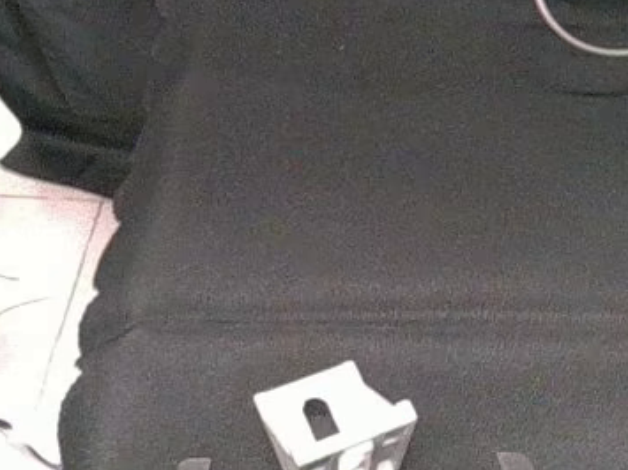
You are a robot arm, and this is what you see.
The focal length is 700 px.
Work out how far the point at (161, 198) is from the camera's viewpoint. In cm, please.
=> 29.5 cm
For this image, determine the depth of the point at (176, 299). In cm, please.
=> 26.1 cm
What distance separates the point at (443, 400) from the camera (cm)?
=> 23.6 cm
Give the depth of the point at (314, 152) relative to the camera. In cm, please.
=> 30.9 cm
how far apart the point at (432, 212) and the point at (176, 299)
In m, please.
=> 0.109 m
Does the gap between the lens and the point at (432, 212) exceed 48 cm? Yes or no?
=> no
